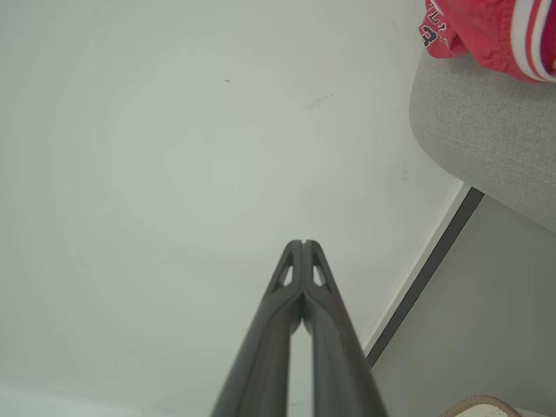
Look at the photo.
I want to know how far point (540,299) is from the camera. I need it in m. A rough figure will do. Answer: 0.43 metres.
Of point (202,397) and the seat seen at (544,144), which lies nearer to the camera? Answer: It's the seat seen at (544,144).
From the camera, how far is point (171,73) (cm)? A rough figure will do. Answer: 53 centimetres.
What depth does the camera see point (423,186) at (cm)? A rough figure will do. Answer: Looks like 60 centimetres.
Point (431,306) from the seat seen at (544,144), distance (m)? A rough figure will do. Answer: roughly 0.62 metres
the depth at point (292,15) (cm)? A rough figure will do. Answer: Maybe 49 centimetres.
